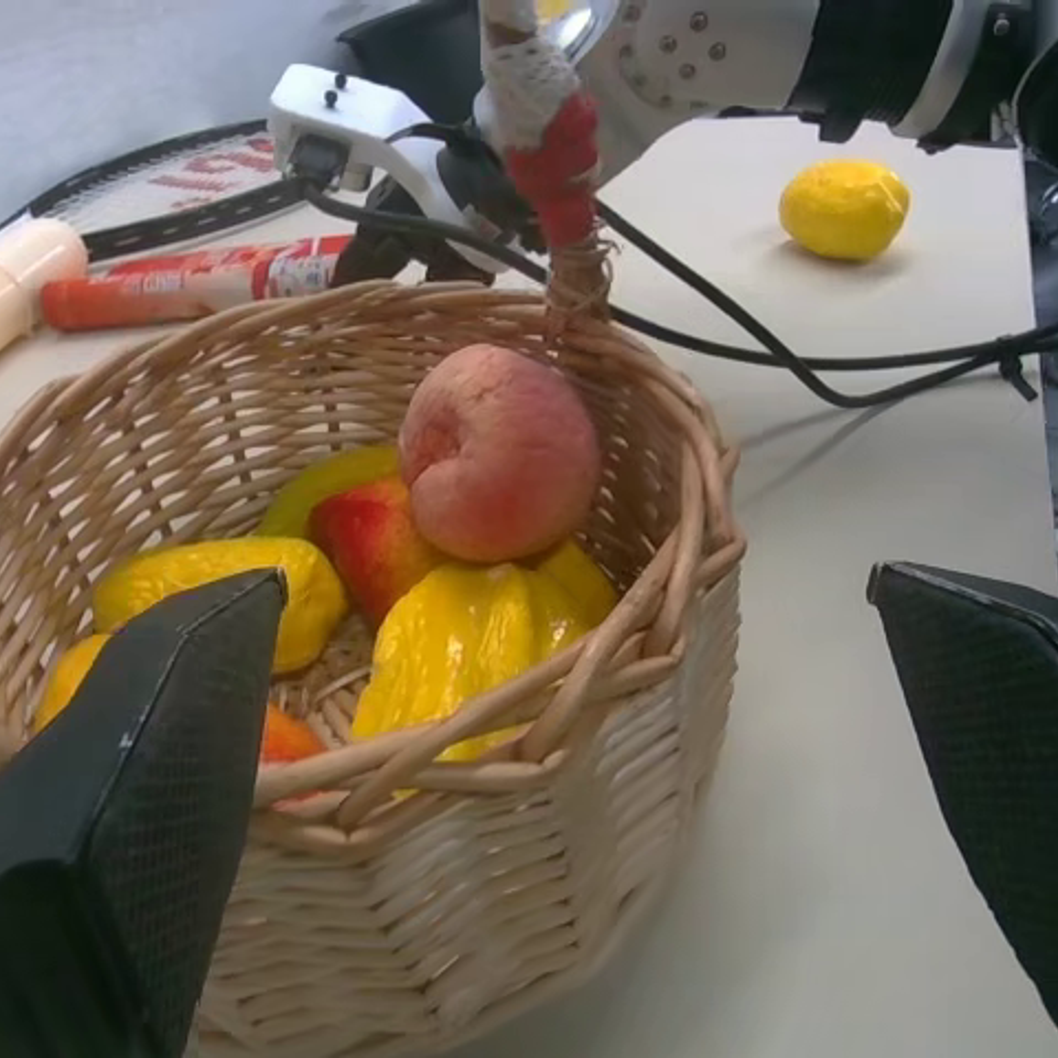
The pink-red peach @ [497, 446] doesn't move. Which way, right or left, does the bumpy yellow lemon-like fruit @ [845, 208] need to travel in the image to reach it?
left

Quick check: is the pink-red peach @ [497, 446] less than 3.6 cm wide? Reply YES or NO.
NO

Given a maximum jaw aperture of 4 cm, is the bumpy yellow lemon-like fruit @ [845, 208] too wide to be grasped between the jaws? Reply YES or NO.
YES

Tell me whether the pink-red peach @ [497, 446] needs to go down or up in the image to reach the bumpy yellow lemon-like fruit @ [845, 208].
up

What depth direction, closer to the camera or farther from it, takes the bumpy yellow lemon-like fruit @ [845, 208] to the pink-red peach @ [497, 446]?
closer

